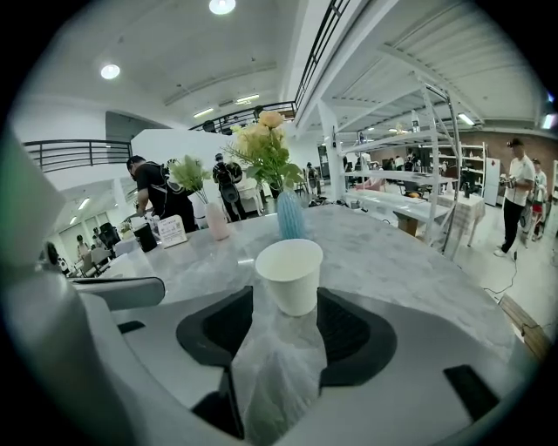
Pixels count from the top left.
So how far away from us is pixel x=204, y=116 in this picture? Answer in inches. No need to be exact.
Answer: 162 in
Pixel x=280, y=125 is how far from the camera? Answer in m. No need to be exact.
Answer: 0.21 m
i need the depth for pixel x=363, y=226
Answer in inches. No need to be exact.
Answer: 12 in
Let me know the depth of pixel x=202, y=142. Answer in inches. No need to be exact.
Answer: 108 in
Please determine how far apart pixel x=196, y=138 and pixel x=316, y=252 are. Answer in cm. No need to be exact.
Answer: 404 cm
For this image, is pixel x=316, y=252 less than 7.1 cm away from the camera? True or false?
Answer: False
